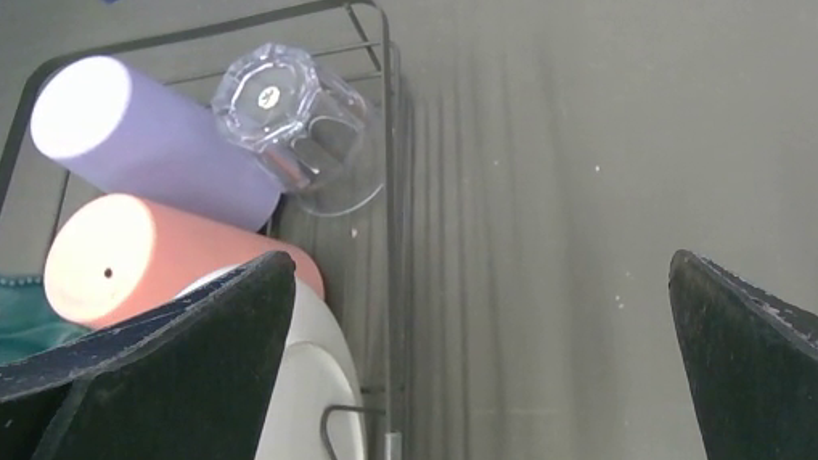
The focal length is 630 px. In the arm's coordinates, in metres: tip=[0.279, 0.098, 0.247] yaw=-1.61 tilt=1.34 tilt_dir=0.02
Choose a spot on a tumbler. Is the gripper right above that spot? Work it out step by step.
Tumbler: at (296, 116)
Where the gripper would land: (594, 396)
Error right in the image ≈ -0.136 m
Error up in the image ≈ 0.132 m
Image right, in the arm's axes = (cos(yaw), sin(yaw)) = (cos(-1.61), sin(-1.61)) = (-0.039, -0.999)
Image up, in the arm's axes = (-sin(yaw), cos(yaw)) = (0.999, -0.039)
Move = error right × image right + error up × image up = -0.136 × (-0.039, -0.999) + 0.132 × (0.999, -0.039) = (0.137, 0.131) m
New position = tip + move = (0.279, 0.098) + (0.137, 0.131) = (0.416, 0.229) m
Length of the move = √(0.137² + 0.131²) = 0.190 m
Lined up (within 0.02 m)? 0.190 ≥ 0.02, so no
